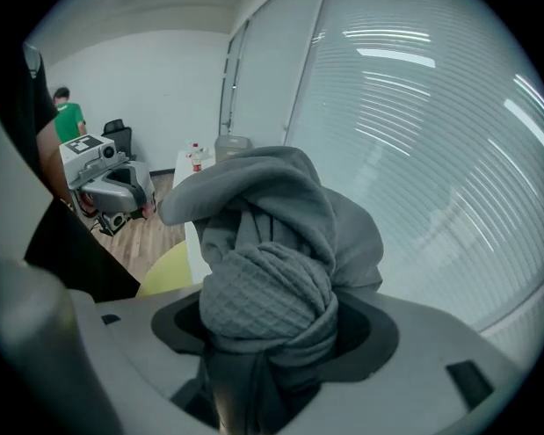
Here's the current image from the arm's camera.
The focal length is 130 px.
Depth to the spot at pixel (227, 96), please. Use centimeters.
It's about 129.5 centimeters away.
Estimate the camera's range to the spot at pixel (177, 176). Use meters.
Estimated at 0.788 meters.
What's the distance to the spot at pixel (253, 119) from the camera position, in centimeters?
The spot at pixel (253, 119) sits about 89.4 centimeters away.
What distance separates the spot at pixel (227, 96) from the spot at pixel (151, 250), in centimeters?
Somewhere around 203.2 centimeters.
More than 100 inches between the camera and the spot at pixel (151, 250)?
nope
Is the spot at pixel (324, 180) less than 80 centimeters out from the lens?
yep
